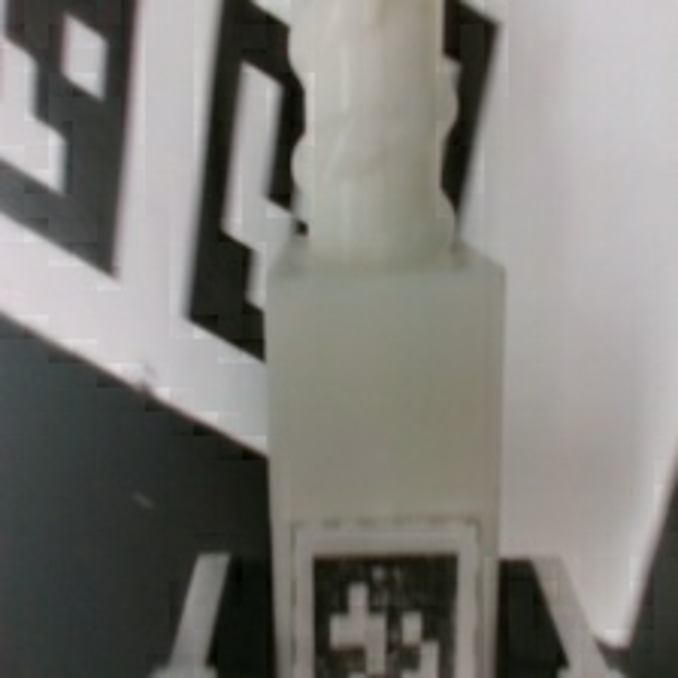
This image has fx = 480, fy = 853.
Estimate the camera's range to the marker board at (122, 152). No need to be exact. 88 mm, roughly.
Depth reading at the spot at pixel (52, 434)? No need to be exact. Depth: 98 mm.
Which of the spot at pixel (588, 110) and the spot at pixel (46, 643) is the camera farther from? That's the spot at pixel (46, 643).
